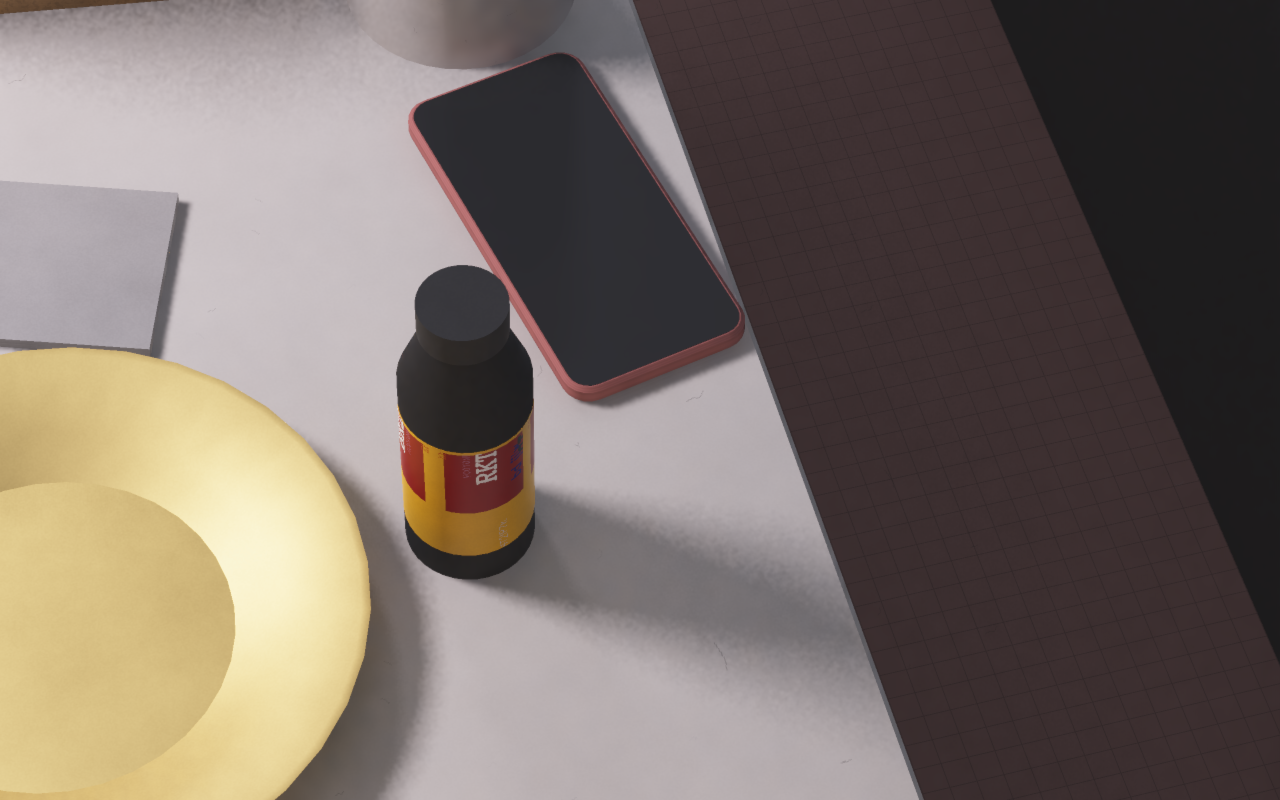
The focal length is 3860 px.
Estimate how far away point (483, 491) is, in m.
1.26
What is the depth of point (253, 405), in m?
1.32
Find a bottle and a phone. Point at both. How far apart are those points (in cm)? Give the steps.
Bottle: at (466, 428), depth ≈ 123.2 cm
Phone: at (576, 226), depth ≈ 138.2 cm
Gap across the image ≈ 7.8 cm
Depth gap = 138.2 - 123.2 = 15.0 cm
Distance = √(gap across the image² + depth gap²) = √(7.8² + 15.0²) = 16.9 cm
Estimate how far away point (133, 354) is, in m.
1.33
